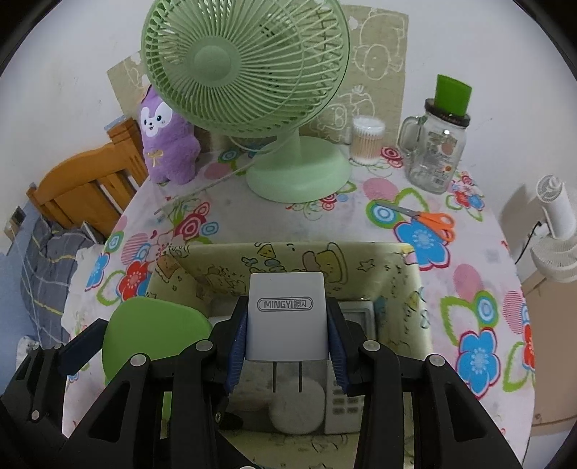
Could you figure out which of the surface at (x=338, y=268) and the white MINGYI charger plug at pixel (x=285, y=318) is farther away?
the surface at (x=338, y=268)
Which is closest to the camera between the cotton swab jar at pixel (x=367, y=140) and the green desk fan at pixel (x=249, y=71)?
the green desk fan
What's the depth of the purple plush at pixel (x=167, y=140) in this frame? Answer in millimetres.
roughly 328 mm
Work out which of the floral tablecloth at pixel (x=253, y=213) and the surface at (x=407, y=385) is closer to the camera.
the surface at (x=407, y=385)
Please tell me whether the surface at (x=245, y=289) or the surface at (x=148, y=142) is farther from the camera.
the surface at (x=148, y=142)
Looking at this photo, what's the depth of the surface at (x=191, y=80)? Answer in millimetres.
roughly 156 mm
Compare the depth of the surface at (x=120, y=272) and the surface at (x=241, y=422); which is closer to the camera?
the surface at (x=241, y=422)
